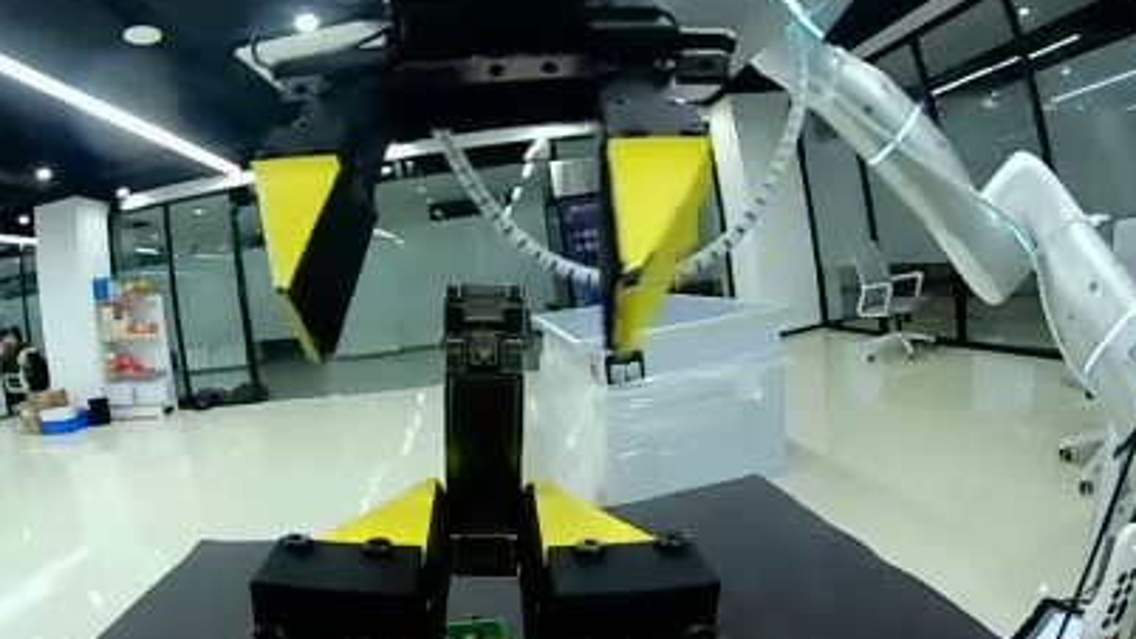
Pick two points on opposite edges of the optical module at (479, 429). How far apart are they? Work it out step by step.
Physical size ≈ 1.4 cm
Edges: (445, 429), (524, 429)
Size in pixels = 524 − 445 = 79 px
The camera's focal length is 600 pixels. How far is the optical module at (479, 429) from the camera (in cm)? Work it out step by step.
Distance from the camera = focal length × physical size ÷ size in pixels = 600 × 1.4 ÷ 79 = 10.6 cm
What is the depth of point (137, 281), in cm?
530.9
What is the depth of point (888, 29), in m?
3.877
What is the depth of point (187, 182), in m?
5.669
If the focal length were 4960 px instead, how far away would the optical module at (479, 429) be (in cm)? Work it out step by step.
Distance from the camera = focal length × physical size ÷ size in pixels = 4960 × 1.4 ÷ 79 = 87.9 cm
